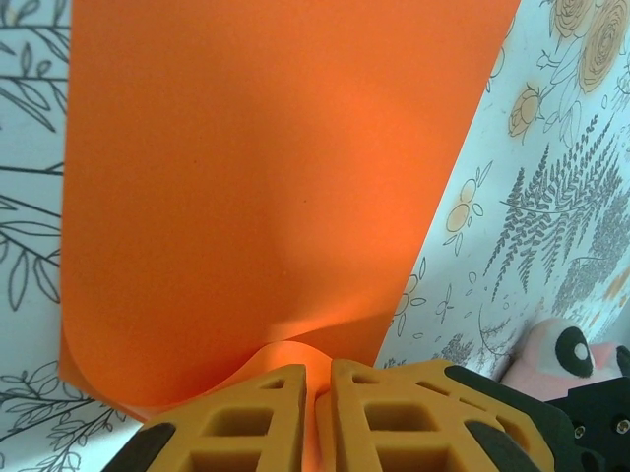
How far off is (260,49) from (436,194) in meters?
0.075

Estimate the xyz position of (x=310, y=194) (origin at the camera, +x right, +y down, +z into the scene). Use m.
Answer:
(0.000, -0.010, 0.090)

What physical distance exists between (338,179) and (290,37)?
3.3cm

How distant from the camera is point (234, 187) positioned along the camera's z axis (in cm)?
7.7

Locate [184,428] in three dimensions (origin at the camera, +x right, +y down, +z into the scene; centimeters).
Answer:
(-2.0, 3.1, 6.2)

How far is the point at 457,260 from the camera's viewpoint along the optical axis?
0.150 meters

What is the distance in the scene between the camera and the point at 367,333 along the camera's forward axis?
129mm

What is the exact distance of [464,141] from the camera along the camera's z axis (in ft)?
0.393

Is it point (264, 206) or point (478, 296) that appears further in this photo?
point (478, 296)

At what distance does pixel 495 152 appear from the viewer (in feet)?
0.445

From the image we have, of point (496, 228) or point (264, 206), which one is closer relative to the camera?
point (264, 206)

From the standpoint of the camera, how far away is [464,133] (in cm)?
11.8

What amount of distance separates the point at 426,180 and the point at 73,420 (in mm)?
105

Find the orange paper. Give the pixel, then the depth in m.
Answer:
(256,166), 0.078 m

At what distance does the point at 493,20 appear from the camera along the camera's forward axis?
0.346ft

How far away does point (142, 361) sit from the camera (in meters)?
0.080

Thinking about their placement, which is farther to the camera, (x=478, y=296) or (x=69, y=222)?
(x=478, y=296)

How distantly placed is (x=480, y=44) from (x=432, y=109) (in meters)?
0.023
